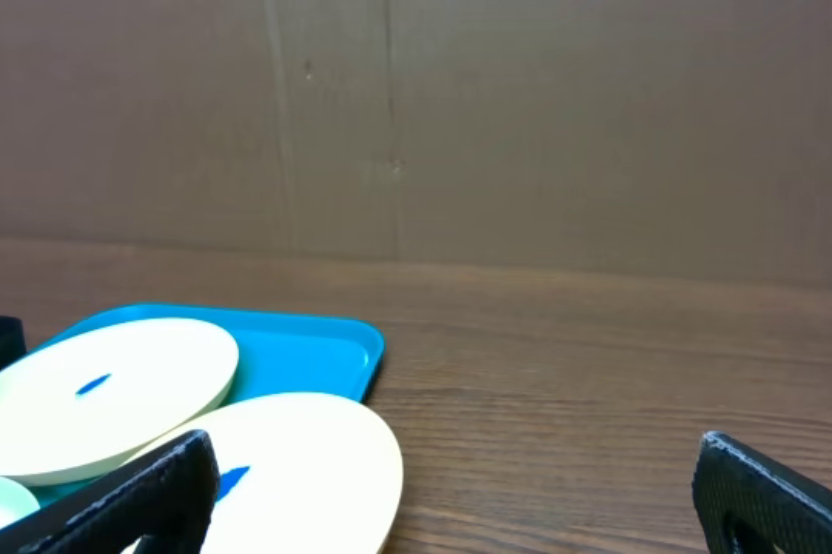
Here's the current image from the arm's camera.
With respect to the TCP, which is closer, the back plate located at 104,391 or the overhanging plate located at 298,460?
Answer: the overhanging plate
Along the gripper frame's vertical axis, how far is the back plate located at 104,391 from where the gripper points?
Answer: 18.0 cm down
